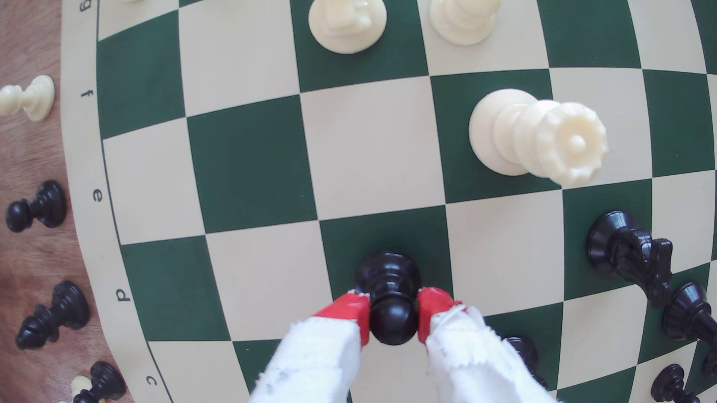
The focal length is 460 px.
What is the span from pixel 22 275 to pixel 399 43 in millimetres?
187

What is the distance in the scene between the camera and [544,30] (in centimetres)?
12.0

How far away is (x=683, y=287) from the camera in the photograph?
134 millimetres

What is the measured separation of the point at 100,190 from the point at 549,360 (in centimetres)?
16.8

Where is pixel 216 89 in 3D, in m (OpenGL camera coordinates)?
(-0.048, 0.036, -0.126)

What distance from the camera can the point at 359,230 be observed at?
0.134 m

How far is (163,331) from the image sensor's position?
0.472ft

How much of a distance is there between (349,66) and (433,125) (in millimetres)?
29

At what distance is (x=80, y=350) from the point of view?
150 mm

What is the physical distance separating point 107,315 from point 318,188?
0.325 feet

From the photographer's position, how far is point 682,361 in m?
0.144

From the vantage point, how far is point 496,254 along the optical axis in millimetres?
135

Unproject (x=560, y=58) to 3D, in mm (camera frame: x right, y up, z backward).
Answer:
(55, 46, -122)

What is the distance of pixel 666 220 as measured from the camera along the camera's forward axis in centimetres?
13.2

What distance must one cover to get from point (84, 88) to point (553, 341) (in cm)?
18.7

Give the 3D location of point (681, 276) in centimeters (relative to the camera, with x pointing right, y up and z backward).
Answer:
(11.6, -2.5, -13.6)

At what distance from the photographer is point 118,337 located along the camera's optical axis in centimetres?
14.5

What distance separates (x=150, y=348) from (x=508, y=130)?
142 mm
